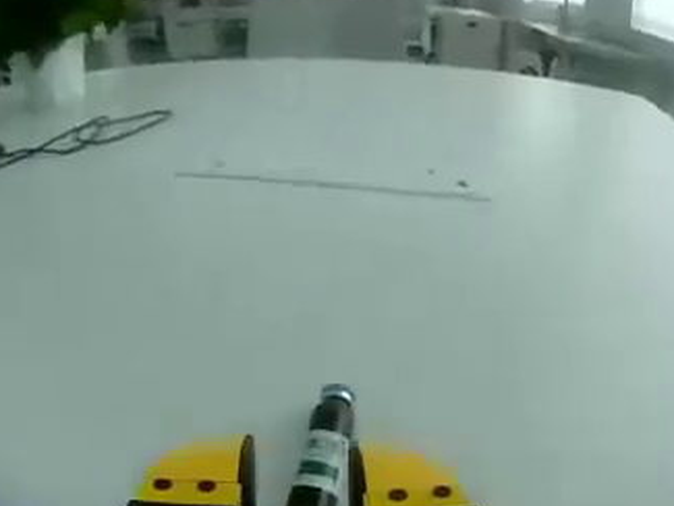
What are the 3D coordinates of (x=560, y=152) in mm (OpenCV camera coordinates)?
(257, -111, 446)

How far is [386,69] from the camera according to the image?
2.617 ft

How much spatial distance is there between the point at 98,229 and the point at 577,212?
15.68 inches

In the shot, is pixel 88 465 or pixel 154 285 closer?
pixel 88 465

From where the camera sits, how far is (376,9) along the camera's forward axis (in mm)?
1232

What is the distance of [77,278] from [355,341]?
0.633ft

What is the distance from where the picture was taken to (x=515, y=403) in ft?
0.613

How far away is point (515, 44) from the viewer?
81.71 inches

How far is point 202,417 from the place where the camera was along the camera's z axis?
0.598 ft

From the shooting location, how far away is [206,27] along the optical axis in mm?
3277

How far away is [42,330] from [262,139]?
0.320 metres

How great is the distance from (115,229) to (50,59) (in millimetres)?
585

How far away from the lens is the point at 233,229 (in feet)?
1.036

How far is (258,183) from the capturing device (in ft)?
1.244

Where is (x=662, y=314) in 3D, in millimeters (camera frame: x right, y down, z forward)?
(213, 43, 227)

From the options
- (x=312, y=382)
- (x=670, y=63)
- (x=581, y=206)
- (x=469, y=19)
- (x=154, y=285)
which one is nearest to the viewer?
(x=312, y=382)

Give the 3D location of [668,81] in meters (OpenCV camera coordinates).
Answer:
(1.160, -0.566, 1.109)

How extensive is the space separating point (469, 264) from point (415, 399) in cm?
11.5

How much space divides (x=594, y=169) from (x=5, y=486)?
1.785 ft

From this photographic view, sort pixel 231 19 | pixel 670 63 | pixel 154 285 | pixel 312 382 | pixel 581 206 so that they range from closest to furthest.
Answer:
pixel 312 382
pixel 154 285
pixel 581 206
pixel 670 63
pixel 231 19

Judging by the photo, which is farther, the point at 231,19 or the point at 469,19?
the point at 231,19

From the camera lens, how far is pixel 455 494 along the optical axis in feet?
0.263

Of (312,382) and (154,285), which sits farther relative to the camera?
(154,285)
